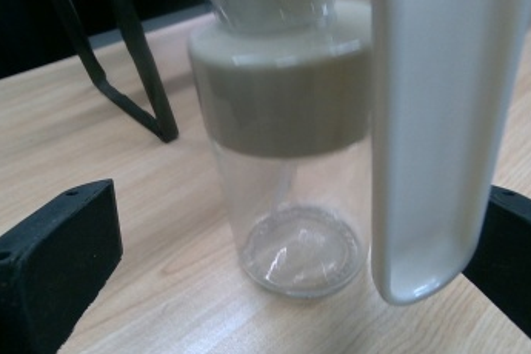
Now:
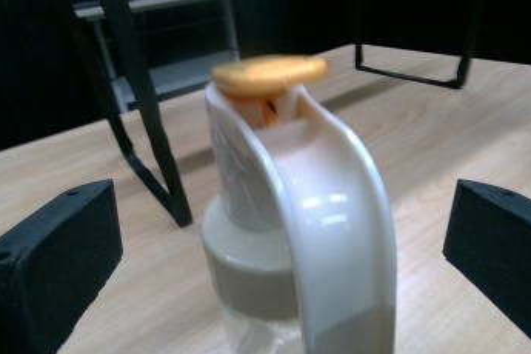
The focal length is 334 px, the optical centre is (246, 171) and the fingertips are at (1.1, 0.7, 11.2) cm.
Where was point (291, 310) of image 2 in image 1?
[324, 139]
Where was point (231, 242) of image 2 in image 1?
[235, 44]
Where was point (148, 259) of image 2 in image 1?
[130, 175]
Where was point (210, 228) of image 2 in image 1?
[200, 38]
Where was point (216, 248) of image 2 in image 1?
[214, 55]
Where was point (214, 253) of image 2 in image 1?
[211, 61]
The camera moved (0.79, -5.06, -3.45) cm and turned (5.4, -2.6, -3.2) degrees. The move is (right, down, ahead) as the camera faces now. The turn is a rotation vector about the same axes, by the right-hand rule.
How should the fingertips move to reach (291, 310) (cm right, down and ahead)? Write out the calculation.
Match in image 1: (324, 139)
Lens distortion: small
With the camera's turn undone = (324, 139) rotated by (-5.4, 2.6, 3.2) degrees = (341, 175)
Parallax in y = 175 - 310 = -135 px
Pixels from centre = 175 - 171 = 4 px
Depth = (focal length * move down - pixels from centre * move ahead) / parallax = (334 * (-5.06) - 4 * (-3.45)) / (-135) = (-1690.04 - (-13.8)) / (-135) = -1676.24 / (-135) = 12.4 cm
Right of the camera = (x - centre x) * depth / focal length = (291 - 246) * 12.4 / 334 = 1.7 cm
Down from the camera = (y - centre y) * depth / focal length = (310 - 171) * 12.4 / 334 = 5.2 cm
From the fingertips = (right, down, depth) - fingertips = (1.7, 5.2, 12.4) - (1.1, 0.7, 11.2) = (0.6, 4.5, 1.2) cm
Between the fingers? no
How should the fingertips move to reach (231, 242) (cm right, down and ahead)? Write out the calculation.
Match in image 1: (235, 44)
Lens distortion: small
With the camera's turn undone = (235, 44) rotated by (-5.4, 2.6, 3.2) degrees = (256, 79)
Parallax in y = 79 - 242 = -163 px
Pixels from centre = 79 - 171 = -92 px
Depth = (focal length * move down - pixels from centre * move ahead) / parallax = (334 * (-5.06) - (-92) * (-3.45)) / (-163) = (-1690.04 - 317.4) / (-163) = -2007.44 / (-163) = 12.3 cm
Right of the camera = (x - centre x) * depth / focal length = (231 - 246) * 12.3 / 334 = -0.6 cm
Down from the camera = (y - centre y) * depth / focal length = (242 - 171) * 12.3 / 334 = 2.6 cm
From the fingertips = (right, down, depth) - fingertips = (-0.6, 2.6, 12.3) - (1.1, 0.7, 11.2) = (-1.7, 1.9, 1.1) cm
Between the fingers? no
